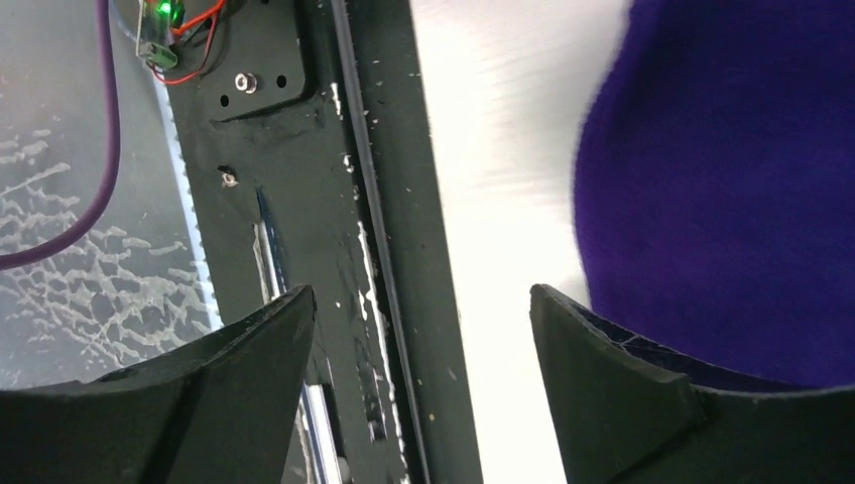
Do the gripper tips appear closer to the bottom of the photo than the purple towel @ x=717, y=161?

Yes

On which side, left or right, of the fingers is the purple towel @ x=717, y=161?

Right

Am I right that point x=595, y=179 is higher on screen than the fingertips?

Yes

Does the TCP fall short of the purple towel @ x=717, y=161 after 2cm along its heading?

Yes

